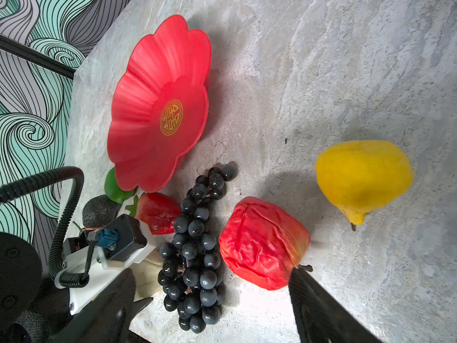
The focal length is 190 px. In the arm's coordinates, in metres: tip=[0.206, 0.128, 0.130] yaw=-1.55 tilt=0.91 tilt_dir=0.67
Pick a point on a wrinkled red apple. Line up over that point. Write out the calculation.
Wrinkled red apple: at (261, 243)
Spot straight below the gripper: (262, 256)
Gap right in the picture ≈ 0.000 m
Gap up in the picture ≈ 0.009 m
Picture right, in the arm's axes = (cos(yaw), sin(yaw)) = (cos(-1.55), sin(-1.55)) = (0.021, -1.000)
Picture up, in the arm's axes = (-sin(yaw), cos(yaw)) = (1.000, 0.021)
Move = gap right · picture right + gap up · picture up = 0.000 · (0.021, -1.000) + 0.009 · (1.000, 0.021) = (0.009, 0.000) m
Goal = tip + move = (0.206, 0.128) + (0.009, 0.000) = (0.215, 0.128) m
Length of the move = √(0.009² + 0.000²) = 0.009 m
Already lined up (within 0.02 m)? 0.009 < 0.02, so yes
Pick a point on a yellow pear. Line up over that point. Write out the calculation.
Yellow pear: at (362, 178)
Spot straight below the gripper: (262, 256)
Gap right in the picture ≈ 0.066 m
Gap up in the picture ≈ 0.050 m
Picture right, in the arm's axes = (cos(yaw), sin(yaw)) = (cos(-1.55), sin(-1.55)) = (0.021, -1.000)
Picture up, in the arm's axes = (-sin(yaw), cos(yaw)) = (1.000, 0.021)
Move = gap right · picture right + gap up · picture up = 0.066 · (0.021, -1.000) + 0.050 · (1.000, 0.021) = (0.051, -0.065) m
Goal = tip + move = (0.206, 0.128) + (0.051, -0.065) = (0.257, 0.063) m
Length of the move = √(0.051² + (-0.065)²) = 0.083 m
Already lined up (within 0.02 m)? 0.083 ≥ 0.02, so no
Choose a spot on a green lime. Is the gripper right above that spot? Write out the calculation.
Green lime: at (114, 190)
Spot straight below the gripper: (262, 256)
Gap right in the picture ≈ -0.284 m
Gap up in the picture ≈ 0.068 m
Picture right, in the arm's axes = (cos(yaw), sin(yaw)) = (cos(-1.55), sin(-1.55)) = (0.021, -1.000)
Picture up, in the arm's axes = (-sin(yaw), cos(yaw)) = (1.000, 0.021)
Move = gap right · picture right + gap up · picture up = -0.284 · (0.021, -1.000) + 0.068 · (1.000, 0.021) = (0.062, 0.285) m
Goal = tip + move = (0.206, 0.128) + (0.062, 0.285) = (0.268, 0.413) m
Length of the move = √(0.062² + 0.285²) = 0.292 m
Lined up (within 0.02 m)? 0.292 ≥ 0.02, so no
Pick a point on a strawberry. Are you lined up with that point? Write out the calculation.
Strawberry: at (158, 212)
Spot straight below the gripper: (262, 256)
Gap right in the picture ≈ -0.160 m
Gap up in the picture ≈ 0.031 m
Picture right, in the arm's axes = (cos(yaw), sin(yaw)) = (cos(-1.55), sin(-1.55)) = (0.021, -1.000)
Picture up, in the arm's axes = (-sin(yaw), cos(yaw)) = (1.000, 0.021)
Move = gap right · picture right + gap up · picture up = -0.160 · (0.021, -1.000) + 0.031 · (1.000, 0.021) = (0.028, 0.161) m
Goal = tip + move = (0.206, 0.128) + (0.028, 0.161) = (0.234, 0.289) m
Length of the move = √(0.028² + 0.161²) = 0.163 m
Lined up (within 0.02 m)? 0.163 ≥ 0.02, so no
